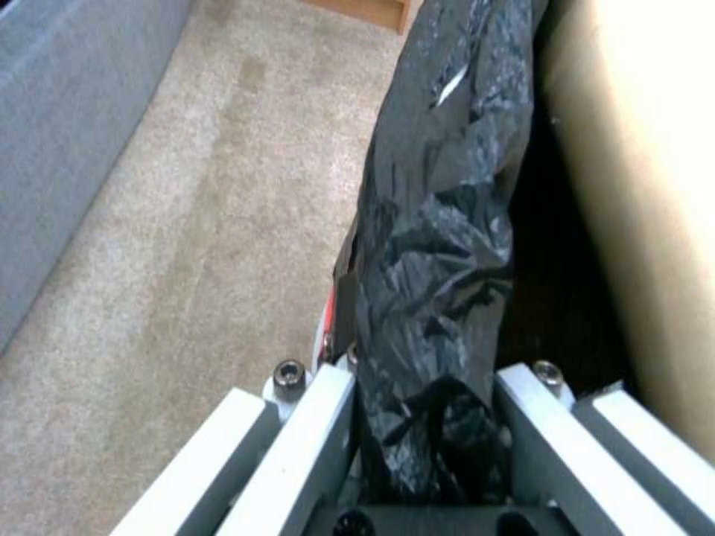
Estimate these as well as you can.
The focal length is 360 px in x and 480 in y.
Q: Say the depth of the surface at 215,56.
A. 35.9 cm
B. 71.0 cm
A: B
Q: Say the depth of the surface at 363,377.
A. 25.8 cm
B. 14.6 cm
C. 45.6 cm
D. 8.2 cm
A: D
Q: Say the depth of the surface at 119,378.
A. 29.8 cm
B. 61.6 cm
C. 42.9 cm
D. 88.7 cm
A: C
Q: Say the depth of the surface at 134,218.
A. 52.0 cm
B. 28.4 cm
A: A
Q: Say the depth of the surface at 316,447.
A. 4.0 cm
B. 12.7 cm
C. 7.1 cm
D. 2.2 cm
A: C
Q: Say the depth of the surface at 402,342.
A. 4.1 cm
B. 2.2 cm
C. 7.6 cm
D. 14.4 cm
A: C
